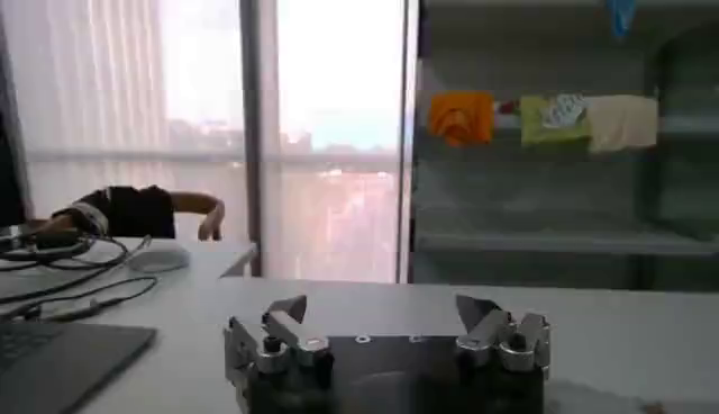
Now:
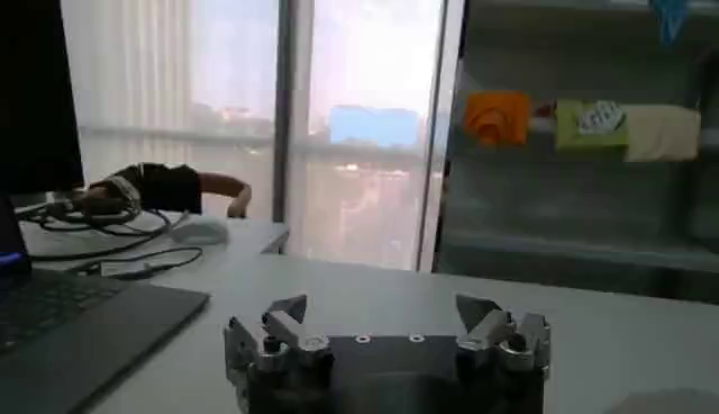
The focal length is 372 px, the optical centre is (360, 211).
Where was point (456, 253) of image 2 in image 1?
[431, 254]
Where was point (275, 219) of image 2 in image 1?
[251, 236]
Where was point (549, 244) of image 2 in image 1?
[523, 240]
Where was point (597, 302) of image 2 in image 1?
[562, 301]
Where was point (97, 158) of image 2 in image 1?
[62, 184]
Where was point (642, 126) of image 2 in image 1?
[603, 117]
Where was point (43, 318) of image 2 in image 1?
out of view
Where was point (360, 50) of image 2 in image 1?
[324, 57]
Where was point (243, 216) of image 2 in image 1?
[216, 235]
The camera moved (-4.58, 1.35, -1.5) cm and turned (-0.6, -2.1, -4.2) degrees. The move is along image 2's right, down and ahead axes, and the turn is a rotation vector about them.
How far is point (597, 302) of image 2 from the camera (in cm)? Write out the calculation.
Match in image 1: (562, 301)
Lens distortion: small
With the camera's turn undone = (562, 301) rotated by (0.6, 2.1, 4.2) degrees = (572, 314)
Parallax in x = 572 - 597 = -25 px
Pixels from centre = 572 - 360 = 212 px
Depth = (focal length * move right - pixels from centre * move ahead) / parallax = (372 * (-4.58) - 212 * (-1.5)) / (-25) = (-1703.76 - (-318)) / (-25) = -1385.76 / (-25) = 55.4 cm
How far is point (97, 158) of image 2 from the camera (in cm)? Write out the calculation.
Match in image 1: (62, 184)
Lens distortion: small
With the camera's turn undone = (62, 184) rotated by (0.6, 2.1, 4.2) degrees = (86, 160)
Parallax in x = 86 - 97 = -11 px
Pixels from centre = 86 - 360 = -274 px
Depth = (focal length * move right - pixels from centre * move ahead) / parallax = (372 * (-4.58) - (-274) * (-1.5)) / (-11) = (-1703.76 - 411) / (-11) = -2114.76 / (-11) = 192.3 cm
